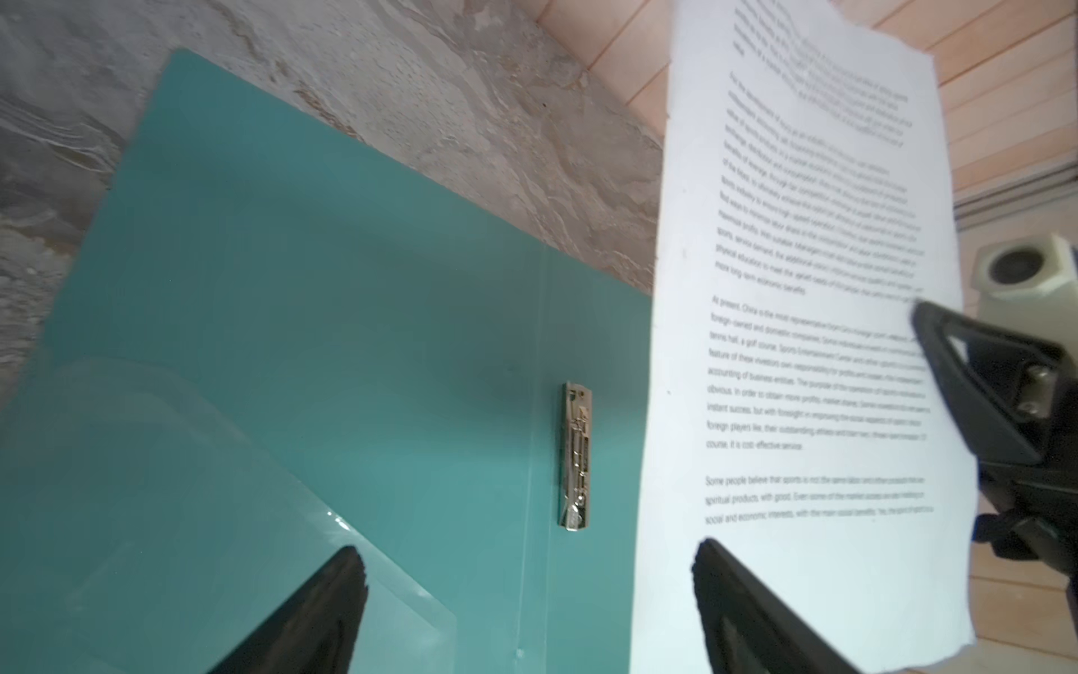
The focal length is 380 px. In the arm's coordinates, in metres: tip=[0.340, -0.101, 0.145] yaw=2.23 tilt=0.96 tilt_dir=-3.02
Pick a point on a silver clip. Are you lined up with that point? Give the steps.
Silver clip: pixel (578, 396)
Spot straight below the gripper: (373, 521)
Offset right in the picture ≈ 0.145 m
Offset up in the picture ≈ 0.076 m
Picture right, in the arm's axes = (cos(yaw), sin(yaw)) = (cos(2.23), sin(2.23)) = (-0.612, 0.790)
Picture up, in the arm's axes = (-sin(yaw), cos(yaw)) = (-0.790, -0.612)
Move = offset right × picture right + offset up × picture up = 0.145 × (-0.612, 0.790) + 0.076 × (-0.790, -0.612) = (-0.149, 0.068) m
Target = tip + move = (0.340, -0.101) + (-0.149, 0.068) = (0.191, -0.033) m
Distance to move = √((-0.149)² + 0.068²) = 0.164 m
Lined up (within 0.02 m)? 0.164 ≥ 0.02, so no
